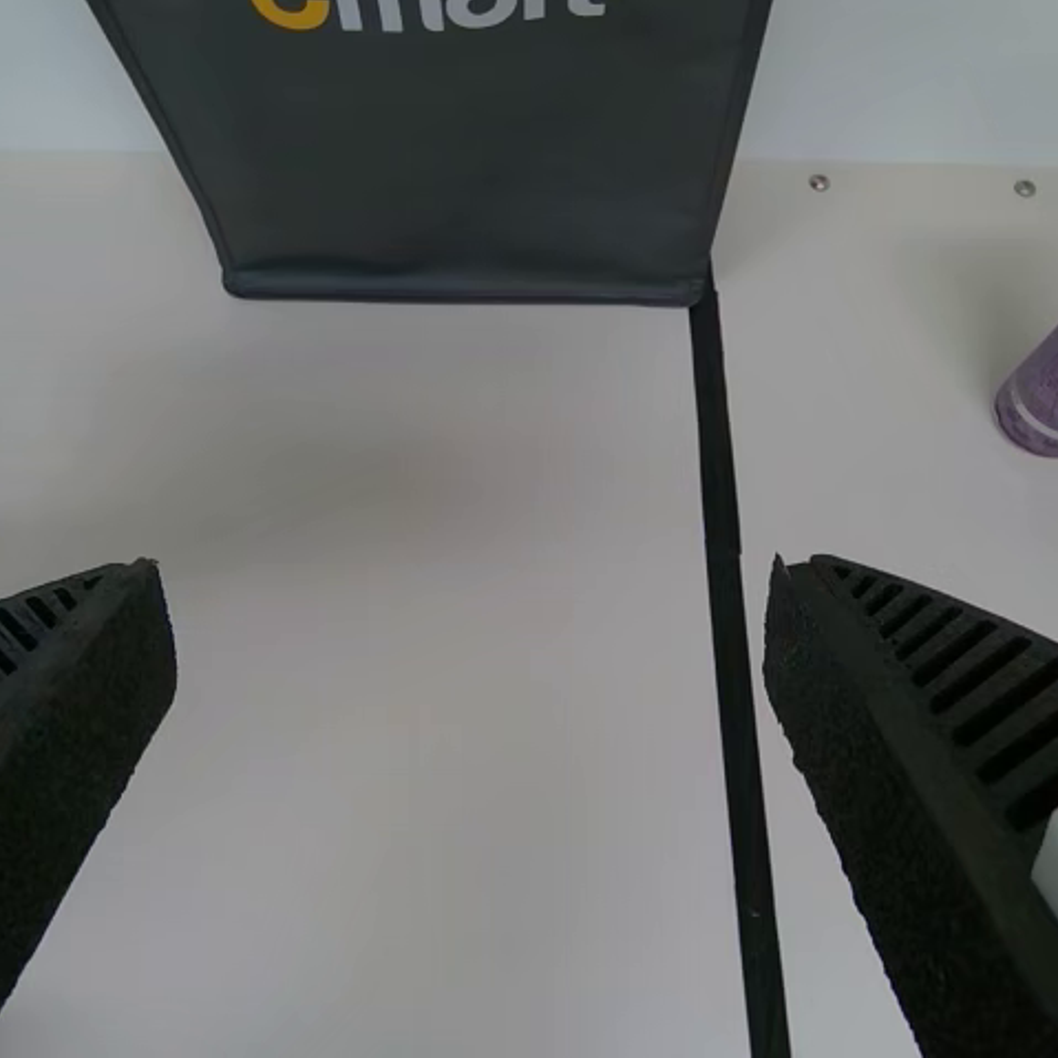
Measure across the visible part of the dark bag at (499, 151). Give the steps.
True size ≈ 28.8 cm
Opposite edges: (173, 151), (732, 151)
Apparent size = 732 - 173 = 559 px
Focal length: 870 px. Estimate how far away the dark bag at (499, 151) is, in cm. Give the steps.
Distance from the camera = focal length * true size / apparent size = 870 * 28.8 / 559 = 44.8 cm
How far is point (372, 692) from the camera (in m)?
0.44
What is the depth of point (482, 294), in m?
0.53
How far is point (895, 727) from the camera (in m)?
0.08
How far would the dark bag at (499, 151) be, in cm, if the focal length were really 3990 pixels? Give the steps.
Distance from the camera = focal length * true size / apparent size = 3990 * 28.8 / 559 = 205.6 cm
